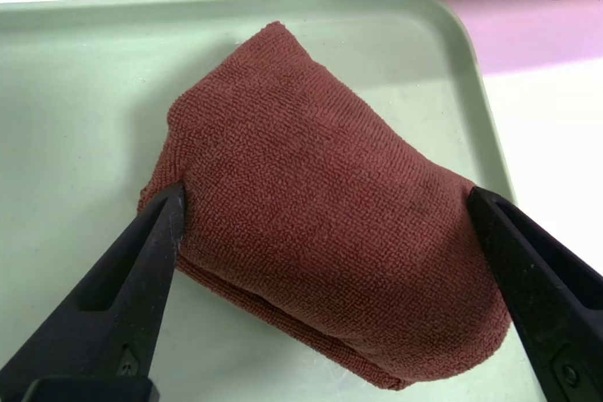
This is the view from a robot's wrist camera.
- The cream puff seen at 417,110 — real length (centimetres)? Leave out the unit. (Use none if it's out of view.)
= none
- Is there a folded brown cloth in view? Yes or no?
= Yes.
